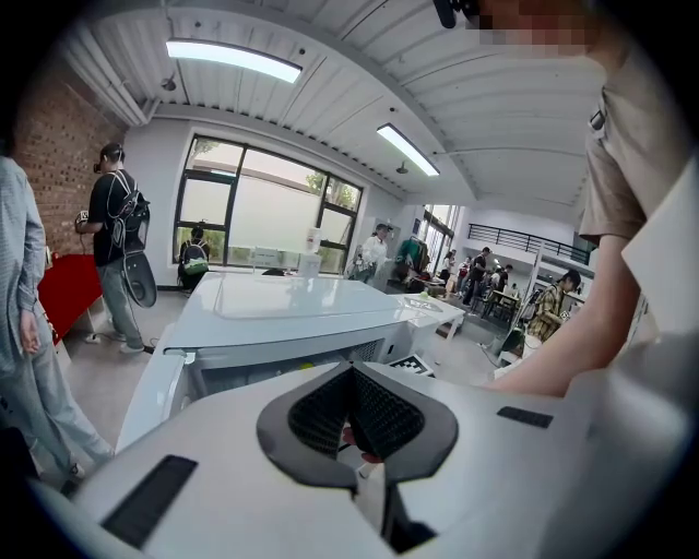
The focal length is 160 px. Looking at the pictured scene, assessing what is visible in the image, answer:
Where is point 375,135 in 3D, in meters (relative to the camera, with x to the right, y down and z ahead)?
(0.390, -2.214, 2.010)

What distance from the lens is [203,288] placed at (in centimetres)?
23.5

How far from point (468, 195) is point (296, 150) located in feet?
11.30

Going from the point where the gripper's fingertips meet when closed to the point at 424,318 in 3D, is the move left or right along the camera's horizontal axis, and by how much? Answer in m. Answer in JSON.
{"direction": "right", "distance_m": 0.158}

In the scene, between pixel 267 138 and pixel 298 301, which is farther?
pixel 267 138

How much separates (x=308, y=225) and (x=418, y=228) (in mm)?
3379

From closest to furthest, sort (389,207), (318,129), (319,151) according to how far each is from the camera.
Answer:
(318,129) → (319,151) → (389,207)

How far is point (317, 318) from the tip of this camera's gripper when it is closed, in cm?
14.7

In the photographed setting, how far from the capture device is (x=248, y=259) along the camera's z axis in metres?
2.79

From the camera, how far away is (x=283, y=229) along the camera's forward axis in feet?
9.93

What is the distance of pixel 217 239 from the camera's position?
2.34 m

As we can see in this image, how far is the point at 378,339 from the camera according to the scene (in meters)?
0.28

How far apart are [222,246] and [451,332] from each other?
3736mm

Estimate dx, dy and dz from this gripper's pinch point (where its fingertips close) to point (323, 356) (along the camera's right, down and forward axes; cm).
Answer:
(-7.7, 14.9, 31.4)

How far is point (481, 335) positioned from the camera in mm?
2744

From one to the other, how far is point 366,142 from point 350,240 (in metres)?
2.19

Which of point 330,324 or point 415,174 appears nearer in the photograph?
point 330,324

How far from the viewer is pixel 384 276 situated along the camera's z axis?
13.495 feet

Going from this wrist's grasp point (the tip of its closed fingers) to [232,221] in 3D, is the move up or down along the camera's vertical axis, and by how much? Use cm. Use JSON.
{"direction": "up", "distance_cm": 110.8}

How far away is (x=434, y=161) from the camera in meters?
2.19

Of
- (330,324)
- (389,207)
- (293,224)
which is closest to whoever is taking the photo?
(330,324)

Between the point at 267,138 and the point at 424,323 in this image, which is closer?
the point at 424,323

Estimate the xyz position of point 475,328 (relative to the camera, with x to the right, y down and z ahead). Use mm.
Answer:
(2567, 942, 2829)

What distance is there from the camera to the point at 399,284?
14.974 feet

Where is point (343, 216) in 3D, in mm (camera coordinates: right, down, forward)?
(-138, -1527, 3710)

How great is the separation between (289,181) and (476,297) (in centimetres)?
492.7

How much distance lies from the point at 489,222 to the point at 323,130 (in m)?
6.21
